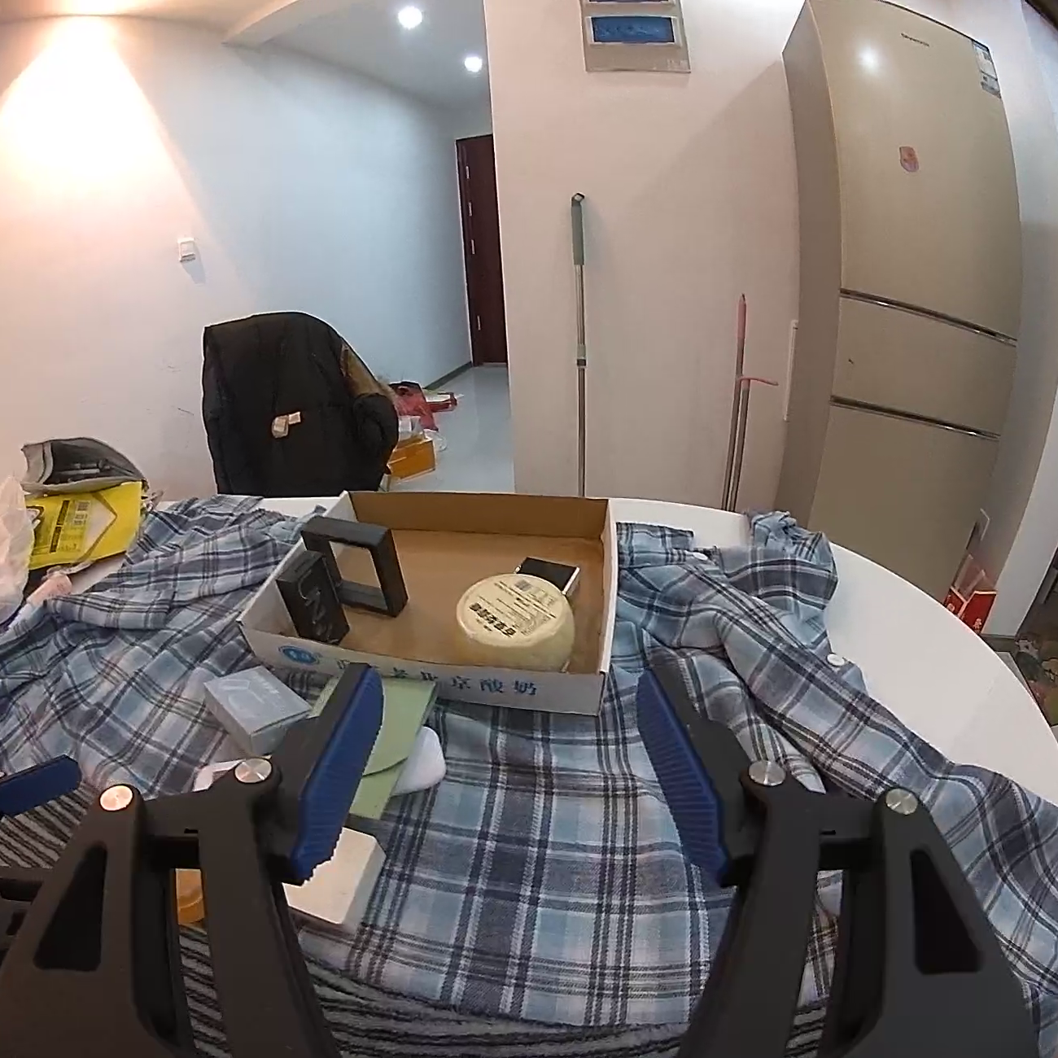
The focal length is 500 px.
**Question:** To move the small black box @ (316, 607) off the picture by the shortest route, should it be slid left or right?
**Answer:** Left.

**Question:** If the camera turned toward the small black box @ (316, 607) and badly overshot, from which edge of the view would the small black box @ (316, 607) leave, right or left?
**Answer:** Right.

